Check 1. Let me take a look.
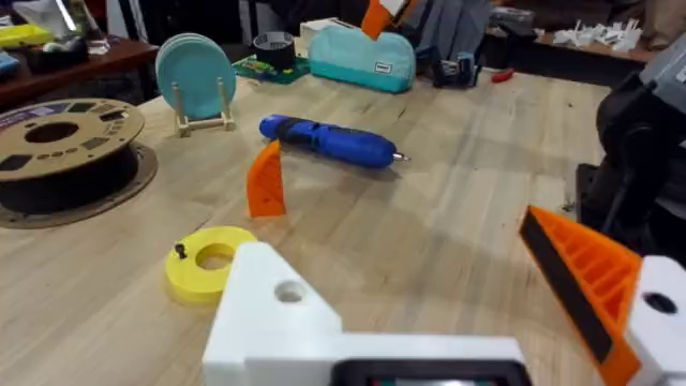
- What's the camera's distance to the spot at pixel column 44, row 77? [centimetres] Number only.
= 106.7
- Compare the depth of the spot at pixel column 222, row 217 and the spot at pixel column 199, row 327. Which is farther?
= spot at pixel column 222, row 217
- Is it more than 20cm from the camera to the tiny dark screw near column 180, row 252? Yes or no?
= Yes.
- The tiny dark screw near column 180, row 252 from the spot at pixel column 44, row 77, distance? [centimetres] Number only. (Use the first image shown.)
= 103.6
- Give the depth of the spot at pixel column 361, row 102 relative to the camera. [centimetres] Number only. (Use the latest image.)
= 71.8
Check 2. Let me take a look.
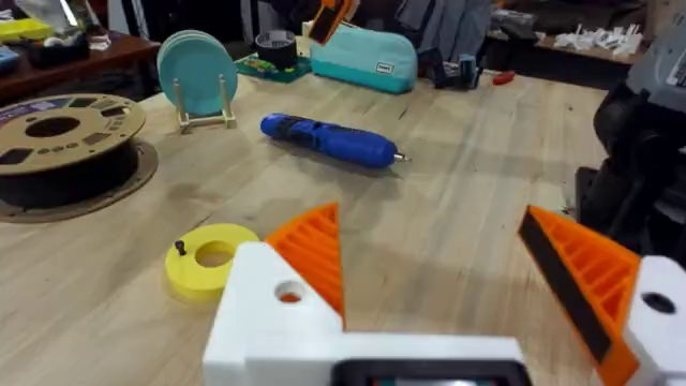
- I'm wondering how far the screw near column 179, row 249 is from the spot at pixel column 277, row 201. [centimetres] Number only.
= 13.5
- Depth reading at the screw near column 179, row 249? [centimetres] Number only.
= 36.4
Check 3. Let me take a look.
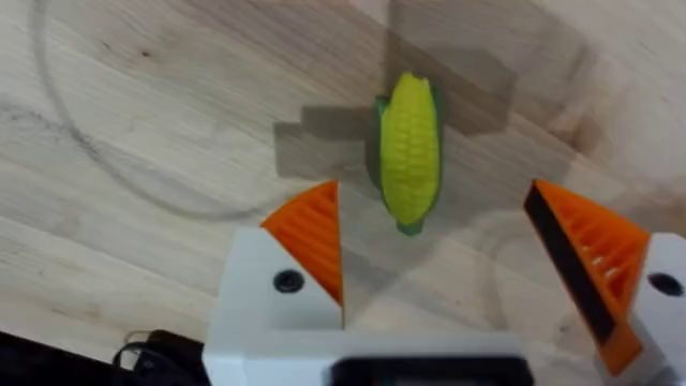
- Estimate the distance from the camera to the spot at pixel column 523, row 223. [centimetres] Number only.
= 25.6
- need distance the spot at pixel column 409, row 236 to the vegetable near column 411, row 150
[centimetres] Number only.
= 7.6
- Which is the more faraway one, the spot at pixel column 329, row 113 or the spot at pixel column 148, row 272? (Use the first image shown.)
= spot at pixel column 329, row 113
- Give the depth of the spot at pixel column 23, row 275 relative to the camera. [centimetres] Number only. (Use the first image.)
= 36.8
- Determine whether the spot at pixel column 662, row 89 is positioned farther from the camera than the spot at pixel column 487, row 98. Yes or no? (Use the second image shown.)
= No.
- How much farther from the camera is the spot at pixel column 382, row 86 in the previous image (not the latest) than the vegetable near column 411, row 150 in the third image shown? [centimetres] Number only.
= 55.4
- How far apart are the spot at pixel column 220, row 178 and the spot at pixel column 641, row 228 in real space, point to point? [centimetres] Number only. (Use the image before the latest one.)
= 47.5
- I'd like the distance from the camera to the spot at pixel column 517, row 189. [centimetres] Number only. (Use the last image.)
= 24.5
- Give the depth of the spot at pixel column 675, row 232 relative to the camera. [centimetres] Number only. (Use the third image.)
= 25.9
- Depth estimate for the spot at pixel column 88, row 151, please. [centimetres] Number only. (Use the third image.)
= 23.4
